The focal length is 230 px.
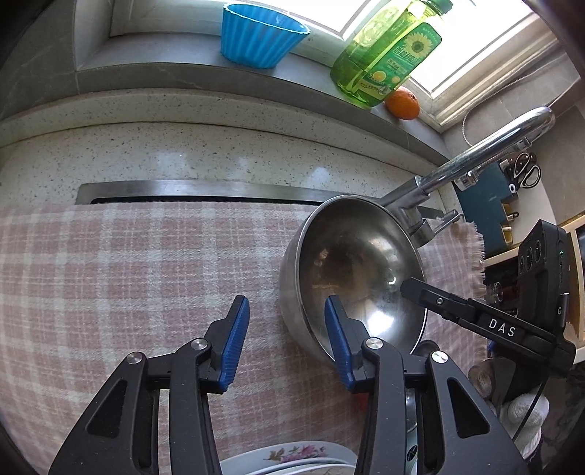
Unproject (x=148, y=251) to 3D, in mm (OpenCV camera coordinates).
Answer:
(-114, 7, 159)

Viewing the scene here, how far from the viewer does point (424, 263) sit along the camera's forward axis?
31.9 cm

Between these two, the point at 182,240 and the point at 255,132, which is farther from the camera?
the point at 255,132

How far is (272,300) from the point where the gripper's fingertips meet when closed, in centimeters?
6.5

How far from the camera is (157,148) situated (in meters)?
0.22

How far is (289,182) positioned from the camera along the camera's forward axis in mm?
287

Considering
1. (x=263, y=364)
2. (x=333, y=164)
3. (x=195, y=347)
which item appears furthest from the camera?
(x=333, y=164)

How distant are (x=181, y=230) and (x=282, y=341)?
0.423 feet

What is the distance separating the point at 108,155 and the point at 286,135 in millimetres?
251

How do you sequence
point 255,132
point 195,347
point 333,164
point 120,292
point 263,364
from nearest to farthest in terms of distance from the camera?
point 195,347 < point 120,292 < point 263,364 < point 255,132 < point 333,164

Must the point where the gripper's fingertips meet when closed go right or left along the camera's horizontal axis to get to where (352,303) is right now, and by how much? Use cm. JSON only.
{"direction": "right", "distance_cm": 5.6}

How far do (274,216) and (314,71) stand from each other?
0.809ft

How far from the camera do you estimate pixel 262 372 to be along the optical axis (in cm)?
16.6

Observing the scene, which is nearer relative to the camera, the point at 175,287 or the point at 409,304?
the point at 175,287

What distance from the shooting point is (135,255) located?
0.15 meters

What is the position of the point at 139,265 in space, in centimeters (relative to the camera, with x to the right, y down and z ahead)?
(-11.9, 1.8, 15.1)

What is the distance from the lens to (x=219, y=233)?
0.631ft

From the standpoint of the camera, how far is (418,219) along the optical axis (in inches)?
10.74

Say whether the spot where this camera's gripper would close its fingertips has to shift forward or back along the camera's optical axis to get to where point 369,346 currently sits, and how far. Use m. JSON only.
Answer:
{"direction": "back", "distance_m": 0.058}

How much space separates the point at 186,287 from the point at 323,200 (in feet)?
0.68

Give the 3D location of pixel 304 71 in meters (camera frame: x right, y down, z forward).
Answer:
(0.024, -0.252, 0.259)

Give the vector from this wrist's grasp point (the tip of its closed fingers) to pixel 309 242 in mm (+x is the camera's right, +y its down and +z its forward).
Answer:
(16, -35, 45)

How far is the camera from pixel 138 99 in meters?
0.18

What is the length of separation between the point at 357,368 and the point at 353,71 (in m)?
0.35

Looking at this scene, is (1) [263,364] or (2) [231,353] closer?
(2) [231,353]

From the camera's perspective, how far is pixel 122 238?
151mm

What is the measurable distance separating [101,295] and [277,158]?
10.36 inches
